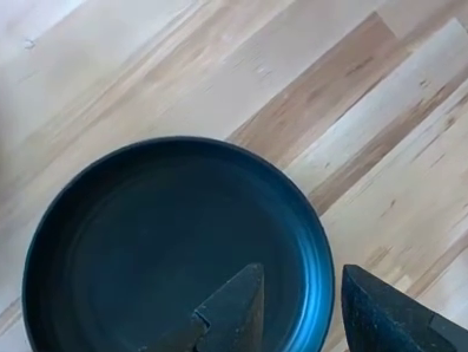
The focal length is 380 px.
[INFO] distance, fingertips to the black plate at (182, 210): 17.4 cm
